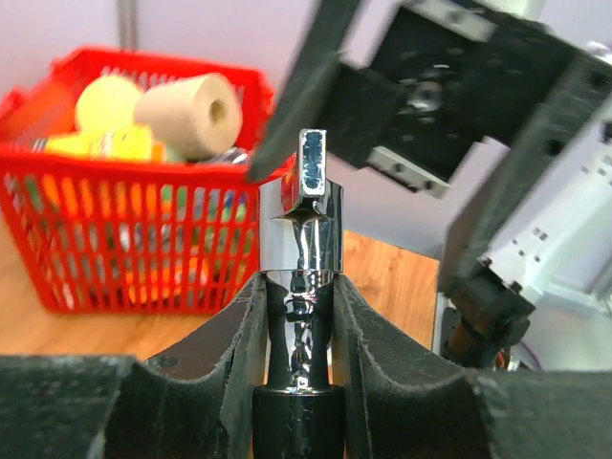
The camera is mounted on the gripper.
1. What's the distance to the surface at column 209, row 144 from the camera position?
Around 56.2 cm
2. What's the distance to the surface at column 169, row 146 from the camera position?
Around 56.0 cm
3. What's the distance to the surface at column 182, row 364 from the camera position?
Around 7.2 cm
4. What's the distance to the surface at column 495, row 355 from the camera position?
Around 53.4 cm
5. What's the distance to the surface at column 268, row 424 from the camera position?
Around 10.8 cm
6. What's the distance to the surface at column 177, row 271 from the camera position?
Around 49.9 cm
